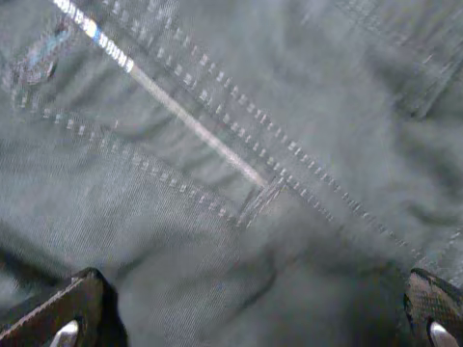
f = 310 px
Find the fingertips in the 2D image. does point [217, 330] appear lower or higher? In the 2D image, point [217, 330] appears lower than the fingertips.
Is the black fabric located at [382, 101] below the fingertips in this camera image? No.
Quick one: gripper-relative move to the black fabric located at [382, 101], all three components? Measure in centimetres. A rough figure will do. 5 centimetres to the right, 5 centimetres up and 4 centimetres forward in the gripper frame.
